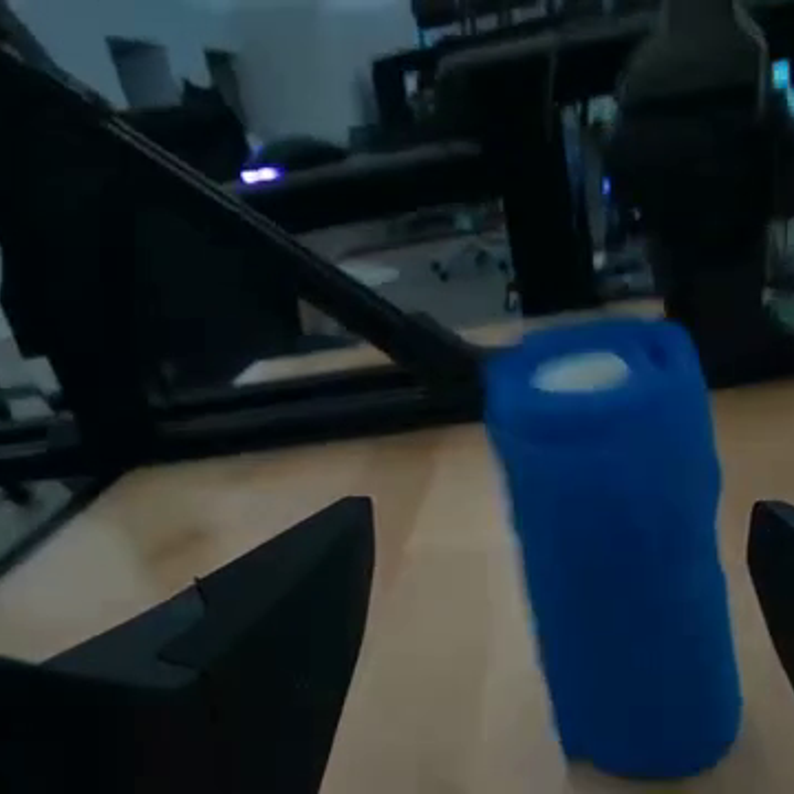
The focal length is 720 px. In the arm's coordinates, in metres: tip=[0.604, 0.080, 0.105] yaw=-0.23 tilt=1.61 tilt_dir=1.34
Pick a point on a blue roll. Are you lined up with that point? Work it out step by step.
Blue roll: pixel (598, 393)
Spot straight below the gripper: below the image
Gap right in the image ≈ 0.011 m
Gap up in the image ≈ 0.035 m
Image right, in the arm's axes = (cos(yaw), sin(yaw)) = (cos(-0.23), sin(-0.23)) = (0.974, -0.228)
Image up, in the arm's axes = (-sin(yaw), cos(yaw)) = (0.228, 0.974)
Move = gap right × image right + gap up × image up = 0.011 × (0.974, -0.228) + 0.035 × (0.228, 0.974) = (0.019, 0.032) m
New position = tip + move = (0.604, 0.080) + (0.019, 0.032) = (0.623, 0.112) m
Length of the move = √(0.019² + 0.032²) = 0.037 m
Lined up (within 0.02 m)? 0.037 ≥ 0.02, so no
